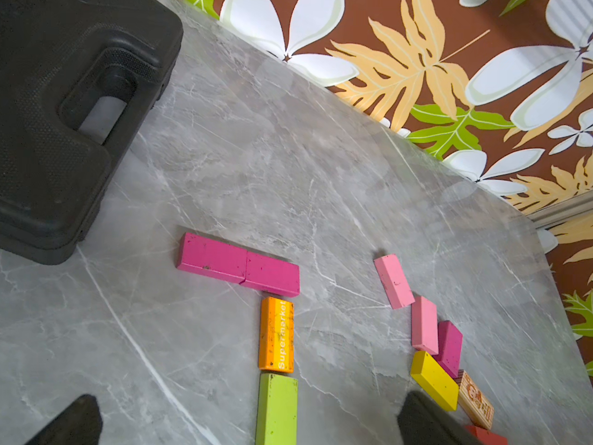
In this image, the depth of the magenta bar seen at (237, 264) is roughly 27cm.
The orange block seen at (276, 335) has a depth from the camera of 27cm.
The spot at pixel (207, 355) has a depth from the camera of 24cm.
